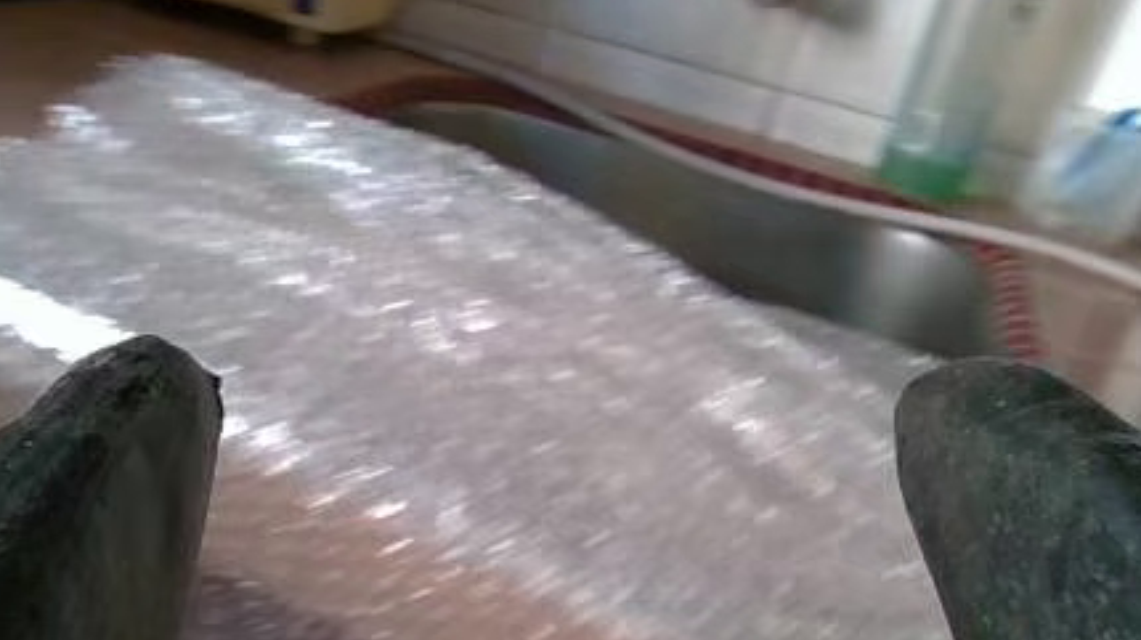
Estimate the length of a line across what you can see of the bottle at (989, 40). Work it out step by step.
Physical size ≈ 6.2 cm
Edges: (931, 19), (1026, 54)
Apparent size = √((1026 − 931)² + (54 − 19)²) = 101 px
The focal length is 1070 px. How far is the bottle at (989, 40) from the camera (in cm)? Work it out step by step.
Depth = focal length × physical size / apparent size = 1070 × 6.2 / 101 = 65.7 cm
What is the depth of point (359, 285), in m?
0.364
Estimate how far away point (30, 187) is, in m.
0.408
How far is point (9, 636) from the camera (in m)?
0.061
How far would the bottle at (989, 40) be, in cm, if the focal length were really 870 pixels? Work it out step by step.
Depth = focal length × physical size / apparent size = 870 × 6.2 / 101 = 53.4 cm
